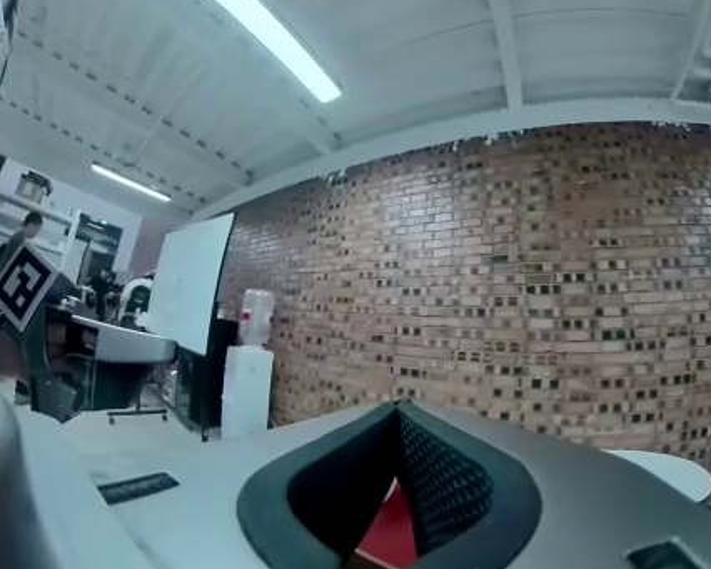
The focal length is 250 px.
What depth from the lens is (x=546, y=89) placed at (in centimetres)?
135.8

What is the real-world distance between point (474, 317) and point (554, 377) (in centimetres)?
56.9

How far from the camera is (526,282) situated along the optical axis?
1.235 m

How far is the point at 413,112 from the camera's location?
202.1cm

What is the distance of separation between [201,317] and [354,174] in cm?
171.0

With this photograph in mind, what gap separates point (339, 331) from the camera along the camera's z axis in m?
1.905

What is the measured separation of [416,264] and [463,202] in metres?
0.543

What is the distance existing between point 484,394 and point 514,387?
0.175m

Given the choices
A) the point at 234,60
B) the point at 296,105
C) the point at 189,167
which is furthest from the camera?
the point at 189,167

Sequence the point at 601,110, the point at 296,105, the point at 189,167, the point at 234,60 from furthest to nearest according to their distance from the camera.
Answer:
the point at 189,167 → the point at 296,105 → the point at 234,60 → the point at 601,110

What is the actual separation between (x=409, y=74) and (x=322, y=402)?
106.68 inches

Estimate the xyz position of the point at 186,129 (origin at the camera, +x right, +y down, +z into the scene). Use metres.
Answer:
(-2.148, -1.842, 2.550)

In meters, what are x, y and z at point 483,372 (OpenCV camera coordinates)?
(0.715, 0.520, 1.281)

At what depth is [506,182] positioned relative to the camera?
4.627 feet

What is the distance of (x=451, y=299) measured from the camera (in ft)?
4.845

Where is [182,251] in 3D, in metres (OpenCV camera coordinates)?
(-1.460, -0.262, 1.950)

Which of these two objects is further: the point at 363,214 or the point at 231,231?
the point at 363,214

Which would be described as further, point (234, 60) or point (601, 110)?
point (234, 60)

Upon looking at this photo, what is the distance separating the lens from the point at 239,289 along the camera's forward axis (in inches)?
110.30

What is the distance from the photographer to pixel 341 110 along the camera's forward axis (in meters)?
2.151

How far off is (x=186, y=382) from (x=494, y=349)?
2736 mm

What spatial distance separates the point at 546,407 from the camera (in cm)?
104.5

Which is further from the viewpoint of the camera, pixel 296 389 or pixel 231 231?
pixel 296 389
